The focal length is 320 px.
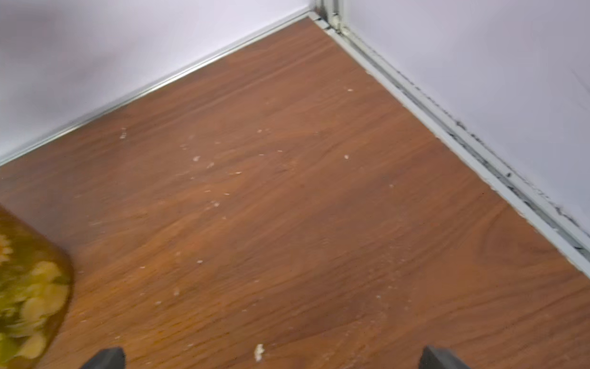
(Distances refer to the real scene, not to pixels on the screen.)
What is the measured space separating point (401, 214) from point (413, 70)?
0.617ft

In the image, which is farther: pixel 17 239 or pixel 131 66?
pixel 131 66

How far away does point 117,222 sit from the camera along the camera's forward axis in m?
0.318

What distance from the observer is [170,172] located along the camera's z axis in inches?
13.75

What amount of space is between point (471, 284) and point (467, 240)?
0.034 metres

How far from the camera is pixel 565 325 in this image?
231 mm

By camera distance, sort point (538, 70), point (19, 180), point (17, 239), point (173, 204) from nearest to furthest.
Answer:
point (17, 239)
point (538, 70)
point (173, 204)
point (19, 180)

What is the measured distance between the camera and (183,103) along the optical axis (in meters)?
0.418

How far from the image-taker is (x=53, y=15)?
0.342 m

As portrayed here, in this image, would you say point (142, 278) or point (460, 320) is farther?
point (142, 278)

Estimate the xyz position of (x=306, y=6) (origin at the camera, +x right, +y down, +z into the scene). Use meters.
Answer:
(0.015, -0.255, 0.500)

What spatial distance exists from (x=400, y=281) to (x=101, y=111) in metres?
0.436

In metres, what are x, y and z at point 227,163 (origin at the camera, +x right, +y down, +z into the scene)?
(-0.075, -0.021, 0.346)

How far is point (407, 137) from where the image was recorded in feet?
1.111

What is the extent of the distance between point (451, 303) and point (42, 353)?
0.331m

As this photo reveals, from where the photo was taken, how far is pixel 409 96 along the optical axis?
38.8 centimetres

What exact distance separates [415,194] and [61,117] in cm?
46.0

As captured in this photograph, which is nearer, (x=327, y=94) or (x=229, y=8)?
(x=327, y=94)

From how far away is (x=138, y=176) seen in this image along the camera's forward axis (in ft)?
1.155

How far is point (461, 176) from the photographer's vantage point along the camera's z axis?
1.001 ft

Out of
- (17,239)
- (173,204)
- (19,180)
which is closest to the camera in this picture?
(17,239)

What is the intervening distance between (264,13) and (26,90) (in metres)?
0.340

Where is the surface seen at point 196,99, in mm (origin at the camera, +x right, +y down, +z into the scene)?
(-134, -106, 418)
